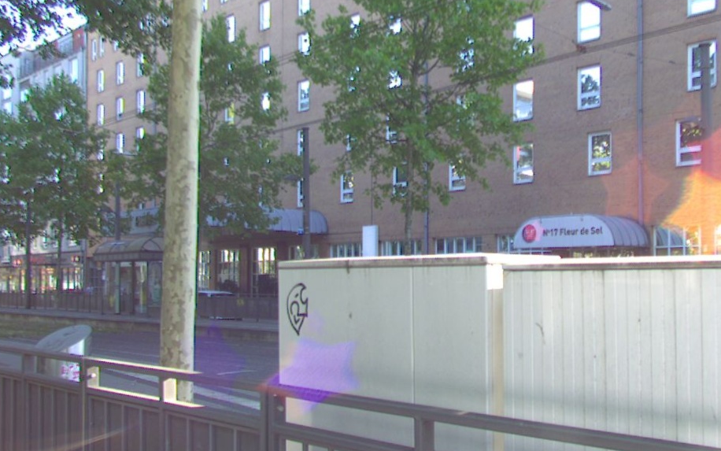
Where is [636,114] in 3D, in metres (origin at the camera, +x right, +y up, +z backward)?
(10.97, 4.29, -30.74)

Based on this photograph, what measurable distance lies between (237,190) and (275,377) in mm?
19953

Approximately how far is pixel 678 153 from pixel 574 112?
4.92 metres

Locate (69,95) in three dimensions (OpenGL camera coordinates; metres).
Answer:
(-14.68, 6.35, -41.42)

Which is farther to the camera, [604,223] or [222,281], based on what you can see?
[222,281]

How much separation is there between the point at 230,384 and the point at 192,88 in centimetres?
921

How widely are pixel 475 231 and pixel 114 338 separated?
1755cm

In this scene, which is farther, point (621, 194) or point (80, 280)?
point (80, 280)

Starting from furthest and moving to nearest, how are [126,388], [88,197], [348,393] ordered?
[88,197] > [348,393] > [126,388]

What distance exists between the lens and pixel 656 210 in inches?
1174

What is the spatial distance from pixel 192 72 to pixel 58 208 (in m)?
36.1

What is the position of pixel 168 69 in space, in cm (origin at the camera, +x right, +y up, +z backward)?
(-102, 80, -433)

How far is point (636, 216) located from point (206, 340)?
17.3 meters

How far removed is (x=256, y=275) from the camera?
49609 millimetres

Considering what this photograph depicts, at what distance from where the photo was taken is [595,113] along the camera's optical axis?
32.1 metres

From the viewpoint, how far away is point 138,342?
23490 mm

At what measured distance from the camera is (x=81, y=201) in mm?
40966

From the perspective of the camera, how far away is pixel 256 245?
49.4 m

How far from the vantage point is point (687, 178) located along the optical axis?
95.1 feet

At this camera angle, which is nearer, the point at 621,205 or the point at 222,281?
the point at 621,205

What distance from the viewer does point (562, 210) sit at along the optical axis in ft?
108

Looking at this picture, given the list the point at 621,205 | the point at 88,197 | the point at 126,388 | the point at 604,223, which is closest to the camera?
the point at 126,388

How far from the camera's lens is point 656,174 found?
1176 inches
